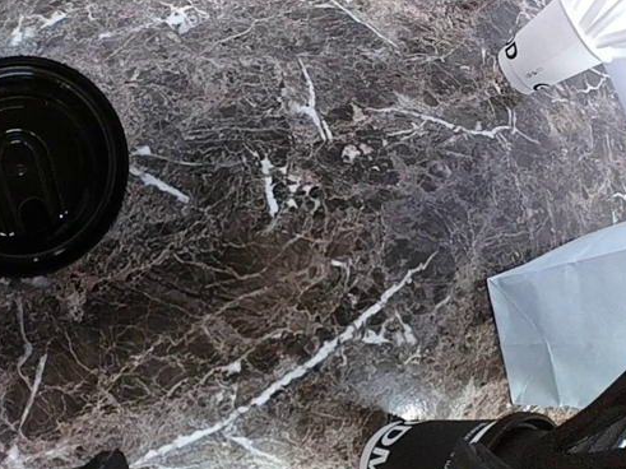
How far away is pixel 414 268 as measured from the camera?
0.312 meters

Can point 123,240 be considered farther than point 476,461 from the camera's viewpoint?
Yes

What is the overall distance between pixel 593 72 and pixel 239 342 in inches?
26.74

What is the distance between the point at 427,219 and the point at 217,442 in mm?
218

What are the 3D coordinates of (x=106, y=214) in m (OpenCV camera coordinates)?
(-0.082, -0.008, 0.161)

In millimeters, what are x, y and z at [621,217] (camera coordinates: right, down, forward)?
(420, -25, 494)

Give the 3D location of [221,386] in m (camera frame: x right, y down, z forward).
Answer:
(-0.051, 0.086, 0.234)

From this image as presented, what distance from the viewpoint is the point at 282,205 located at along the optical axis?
0.913ft

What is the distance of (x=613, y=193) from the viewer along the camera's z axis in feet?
1.629

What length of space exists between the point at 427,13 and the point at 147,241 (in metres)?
0.357

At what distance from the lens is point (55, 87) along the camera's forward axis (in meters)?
0.151

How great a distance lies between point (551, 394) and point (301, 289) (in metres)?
0.212

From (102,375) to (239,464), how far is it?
0.093 metres

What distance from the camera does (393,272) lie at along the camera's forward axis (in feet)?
0.994

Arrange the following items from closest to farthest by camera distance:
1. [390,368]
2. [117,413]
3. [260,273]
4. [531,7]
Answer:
[117,413] → [260,273] → [390,368] → [531,7]

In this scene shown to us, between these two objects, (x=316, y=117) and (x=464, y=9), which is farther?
(x=464, y=9)

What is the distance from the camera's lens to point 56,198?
159 mm

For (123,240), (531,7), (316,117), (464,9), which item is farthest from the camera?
(531,7)

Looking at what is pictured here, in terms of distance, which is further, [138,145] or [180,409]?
[138,145]

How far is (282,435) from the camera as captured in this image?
9.52 inches

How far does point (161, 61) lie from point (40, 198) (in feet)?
0.494

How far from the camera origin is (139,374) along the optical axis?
21.7 cm

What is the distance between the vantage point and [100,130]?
0.163m
